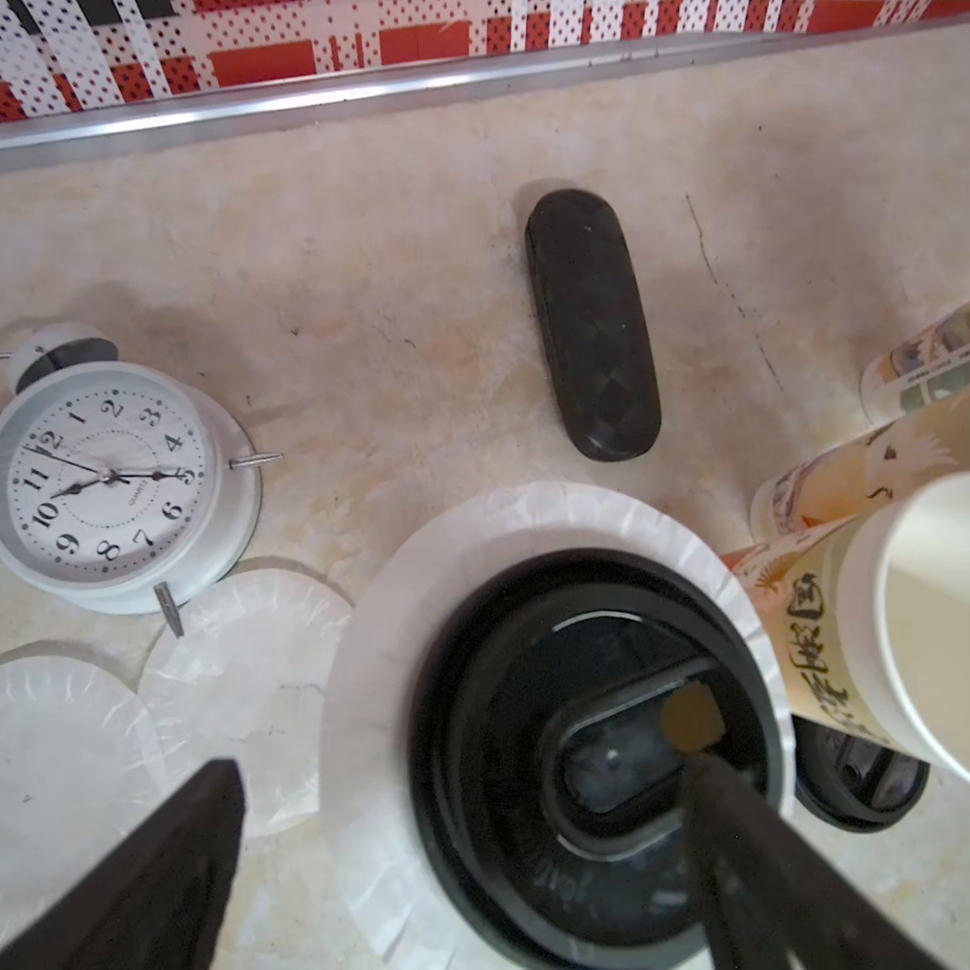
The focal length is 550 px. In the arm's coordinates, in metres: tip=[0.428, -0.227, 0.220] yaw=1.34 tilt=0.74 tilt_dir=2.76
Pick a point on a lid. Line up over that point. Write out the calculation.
Lid: at (546, 765)
Going straight down, the gripper lands at: (448, 763)
Offset right in the image: about 0.020 m
Offset up in the image: about -0.001 m
Image right, in the arm's axes = (cos(yaw), sin(yaw)) = (cos(1.34), sin(1.34)) = (0.229, 0.973)
Image up, in the arm's axes = (-sin(yaw), cos(yaw)) = (-0.973, 0.229)
Move = offset right * image right + offset up * image up = 0.020 * (0.229, 0.973) + (-0.001) * (-0.973, 0.229) = (0.006, 0.019) m
New position = tip + move = (0.428, -0.227) + (0.006, 0.019) = (0.434, -0.208) m
Distance to move = sqrt(0.006^2 + 0.019^2) = 0.01992 m
Lined up already (within 0.02 m)? 0.01992 < 0.02, so yes
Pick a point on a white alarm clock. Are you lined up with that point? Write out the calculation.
White alarm clock: at (109, 490)
Going straight down, the gripper lands at: (448, 763)
Offset right in the image: about -0.143 m
Offset up in the image: about 0.085 m
Image right, in the arm's axes = (cos(yaw), sin(yaw)) = (cos(1.34), sin(1.34)) = (0.229, 0.973)
Image up, in the arm's axes = (-sin(yaw), cos(yaw)) = (-0.973, 0.229)
Move = offset right * image right + offset up * image up = -0.143 * (0.229, 0.973) + 0.085 * (-0.973, 0.229) = (-0.115, -0.120) m
New position = tip + move = (0.428, -0.227) + (-0.115, -0.120) = (0.313, -0.347) m
Distance to move = sqrt((-0.115)^2 + (-0.120)^2) = 0.166 m
Lined up (within 0.02 m)? 0.166 >= 0.02, so no
